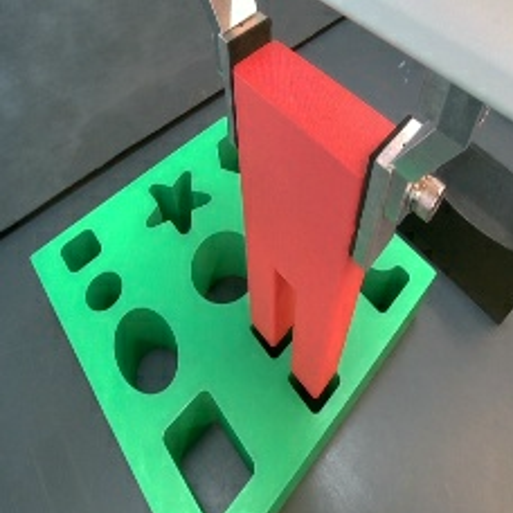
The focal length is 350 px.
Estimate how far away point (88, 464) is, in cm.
25.6
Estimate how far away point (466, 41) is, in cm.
6.5
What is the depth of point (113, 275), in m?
0.276
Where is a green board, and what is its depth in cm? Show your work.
Position in the image: (142, 277)
Edge pixels: (62, 234), (335, 424)
Span in pixels = sqrt((335 - 62)**2 + (424 - 234)**2) = 333 px
True span ~ 24.4 cm
Depth = focal length * true span / span in pixels = 350 * 24.4 / 333 = 25.6 cm
